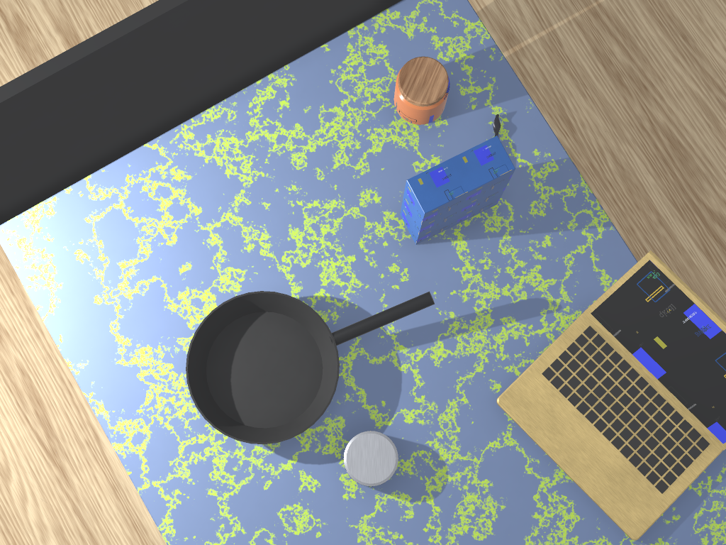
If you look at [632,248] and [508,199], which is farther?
[632,248]

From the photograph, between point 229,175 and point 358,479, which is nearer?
point 358,479

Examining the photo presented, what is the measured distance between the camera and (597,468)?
1853 millimetres

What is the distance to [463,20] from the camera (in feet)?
6.557

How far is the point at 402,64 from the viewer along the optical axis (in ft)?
6.505

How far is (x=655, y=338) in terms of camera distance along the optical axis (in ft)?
6.002

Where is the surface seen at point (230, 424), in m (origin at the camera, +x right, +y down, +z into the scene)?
(-0.208, 0.238, 1.849)

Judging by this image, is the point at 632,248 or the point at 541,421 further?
the point at 632,248

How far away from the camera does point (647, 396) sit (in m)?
1.874

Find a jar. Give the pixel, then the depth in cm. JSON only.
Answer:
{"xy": [421, 90], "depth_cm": 186.8}

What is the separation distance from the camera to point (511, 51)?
2635 mm

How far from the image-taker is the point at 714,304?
8.322ft

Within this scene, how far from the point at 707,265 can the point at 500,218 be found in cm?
80.8

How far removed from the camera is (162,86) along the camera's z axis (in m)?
1.806

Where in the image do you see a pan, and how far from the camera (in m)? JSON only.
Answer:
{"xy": [271, 364], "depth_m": 1.884}

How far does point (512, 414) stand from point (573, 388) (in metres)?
0.105

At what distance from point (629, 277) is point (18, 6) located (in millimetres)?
1567

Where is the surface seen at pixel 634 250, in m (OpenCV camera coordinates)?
(0.589, -0.048, 2.556)

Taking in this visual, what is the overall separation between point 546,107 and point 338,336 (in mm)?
997
